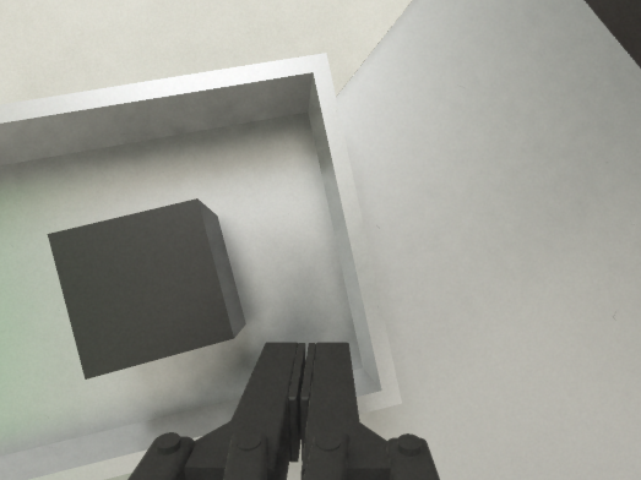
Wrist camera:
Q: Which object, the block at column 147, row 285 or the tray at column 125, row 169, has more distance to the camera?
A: It would be the tray.
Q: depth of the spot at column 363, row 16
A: Close to 20.8 cm.
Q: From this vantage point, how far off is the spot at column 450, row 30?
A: The spot at column 450, row 30 sits about 21.1 cm away.
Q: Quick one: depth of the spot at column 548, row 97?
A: I'd estimate 21.2 cm.
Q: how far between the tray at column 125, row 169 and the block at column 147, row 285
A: Looks like 6.5 cm.
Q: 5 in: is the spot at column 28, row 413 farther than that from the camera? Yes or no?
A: yes
